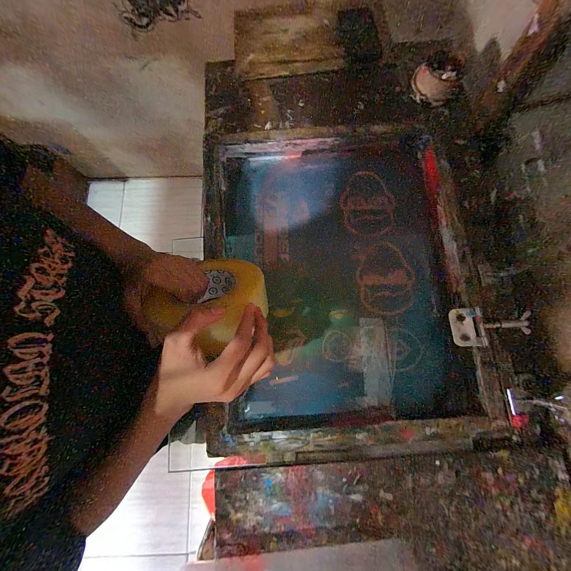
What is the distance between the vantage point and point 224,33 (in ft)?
2.008

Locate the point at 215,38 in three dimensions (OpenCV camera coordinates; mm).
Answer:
(-182, -643, 628)

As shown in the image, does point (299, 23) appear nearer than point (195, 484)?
Yes

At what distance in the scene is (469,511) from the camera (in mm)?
374

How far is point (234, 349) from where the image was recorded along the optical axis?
0.785 ft

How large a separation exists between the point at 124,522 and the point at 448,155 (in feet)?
4.918

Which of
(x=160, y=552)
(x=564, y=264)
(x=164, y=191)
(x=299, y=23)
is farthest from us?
(x=164, y=191)

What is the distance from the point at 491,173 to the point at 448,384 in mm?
370

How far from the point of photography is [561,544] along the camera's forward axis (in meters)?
0.363

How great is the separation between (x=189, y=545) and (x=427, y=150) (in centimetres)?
138.1

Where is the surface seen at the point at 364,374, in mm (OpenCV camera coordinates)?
(136, 153, 413)

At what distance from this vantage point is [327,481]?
0.384 metres

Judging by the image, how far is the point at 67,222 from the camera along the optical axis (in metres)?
0.296

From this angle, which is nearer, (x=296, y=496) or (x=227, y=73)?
(x=296, y=496)

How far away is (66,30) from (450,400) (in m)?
1.268

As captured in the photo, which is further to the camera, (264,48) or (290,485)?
(264,48)

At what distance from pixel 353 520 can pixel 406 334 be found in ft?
0.984

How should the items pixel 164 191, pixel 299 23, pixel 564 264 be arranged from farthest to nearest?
1. pixel 164 191
2. pixel 299 23
3. pixel 564 264

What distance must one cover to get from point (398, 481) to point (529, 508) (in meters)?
0.201

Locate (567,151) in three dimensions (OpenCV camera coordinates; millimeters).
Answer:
(425, -203, 362)

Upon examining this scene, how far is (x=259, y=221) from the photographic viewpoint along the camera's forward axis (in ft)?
1.540

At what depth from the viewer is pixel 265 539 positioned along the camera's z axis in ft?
1.193

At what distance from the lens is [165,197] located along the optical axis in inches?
46.11
